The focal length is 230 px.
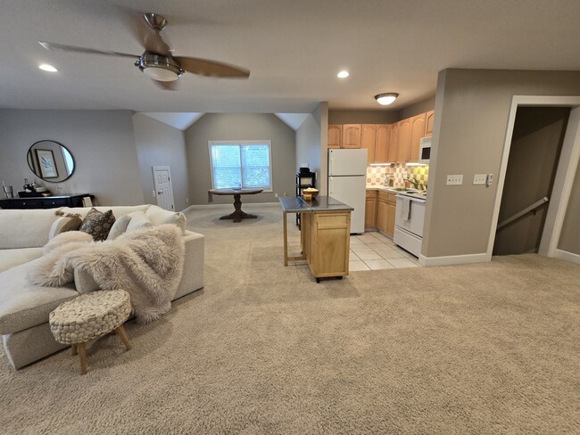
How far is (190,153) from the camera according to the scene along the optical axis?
733 centimetres

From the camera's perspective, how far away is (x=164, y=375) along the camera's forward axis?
1.51m

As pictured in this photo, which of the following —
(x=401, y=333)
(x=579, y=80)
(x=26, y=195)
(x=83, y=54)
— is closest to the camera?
(x=401, y=333)

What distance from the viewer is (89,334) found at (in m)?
1.49

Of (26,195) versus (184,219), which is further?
(26,195)

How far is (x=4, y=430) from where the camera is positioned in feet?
3.98

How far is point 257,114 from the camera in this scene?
735cm

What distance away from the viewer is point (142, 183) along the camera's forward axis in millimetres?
4730

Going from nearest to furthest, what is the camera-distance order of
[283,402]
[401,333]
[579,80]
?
[283,402]
[401,333]
[579,80]

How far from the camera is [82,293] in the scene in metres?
1.75

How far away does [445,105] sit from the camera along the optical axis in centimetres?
270

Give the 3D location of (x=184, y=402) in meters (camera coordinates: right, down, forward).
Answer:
(-0.61, 1.07, 1.34)

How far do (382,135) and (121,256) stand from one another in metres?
4.60

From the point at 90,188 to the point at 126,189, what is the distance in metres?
0.67

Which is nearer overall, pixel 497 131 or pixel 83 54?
pixel 83 54

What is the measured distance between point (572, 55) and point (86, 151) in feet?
23.4

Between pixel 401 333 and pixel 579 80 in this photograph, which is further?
pixel 579 80

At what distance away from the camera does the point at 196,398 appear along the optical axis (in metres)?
1.36

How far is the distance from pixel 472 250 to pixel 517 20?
8.16 ft

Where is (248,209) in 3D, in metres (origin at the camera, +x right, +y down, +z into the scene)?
(-1.31, -0.24, 7.27)

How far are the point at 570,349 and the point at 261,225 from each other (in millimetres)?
4674

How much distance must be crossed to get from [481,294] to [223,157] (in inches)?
282

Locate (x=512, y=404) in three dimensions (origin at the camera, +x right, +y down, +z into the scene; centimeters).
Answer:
(125, 105, 129)
